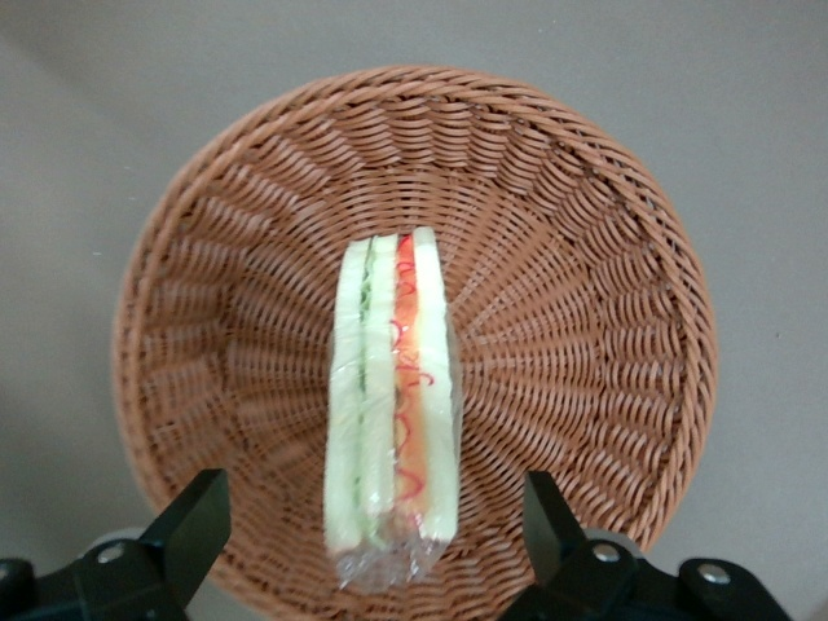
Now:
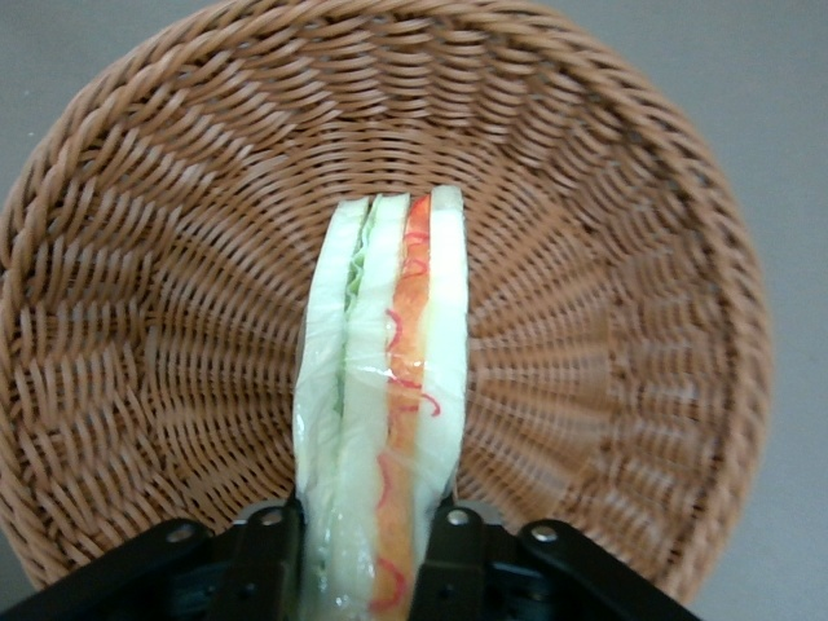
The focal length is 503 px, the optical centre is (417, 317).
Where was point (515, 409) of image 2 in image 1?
[517, 390]
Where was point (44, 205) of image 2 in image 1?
[157, 258]
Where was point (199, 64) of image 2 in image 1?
[259, 146]
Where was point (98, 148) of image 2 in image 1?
[191, 214]
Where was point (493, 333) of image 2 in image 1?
[495, 330]
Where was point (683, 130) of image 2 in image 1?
[634, 166]
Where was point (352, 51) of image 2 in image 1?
[370, 123]
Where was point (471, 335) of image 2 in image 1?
[478, 333]
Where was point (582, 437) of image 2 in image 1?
[575, 410]
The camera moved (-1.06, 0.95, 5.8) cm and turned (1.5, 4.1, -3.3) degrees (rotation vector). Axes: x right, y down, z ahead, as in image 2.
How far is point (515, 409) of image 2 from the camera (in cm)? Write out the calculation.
Match in image 1: (517, 390)
Lens distortion: small
Without the rotation = (517, 390) rotated by (-1.5, -4.1, 3.3) degrees = (476, 407)
Parallax in x = 476 - 515 = -39 px
Pixels from centre = 476 - 417 = 59 px
Depth = (focal length · move right - pixels from centre · move ahead) / parallax = (503 · (-1.06) - 59 · 5.8) / (-39) = (-533.18 - 342.2) / (-39) = -875.38 / (-39) = 22.4 cm
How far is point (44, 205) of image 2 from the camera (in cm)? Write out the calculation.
Match in image 1: (157, 258)
Lens distortion: small
Without the rotation = (157, 258) rotated by (-1.5, -4.1, 3.3) degrees = (114, 253)
Parallax in x = 114 - 44 = 70 px
Pixels from centre = 114 - 417 = -303 px
Depth = (focal length · move right - pixels from centre · move ahead) / parallax = (503 · (-1.06) - (-303) · 5.8) / 70 = (-533.18 - (-1757.4)) / 70 = 1224.22 / 70 = 17.5 cm
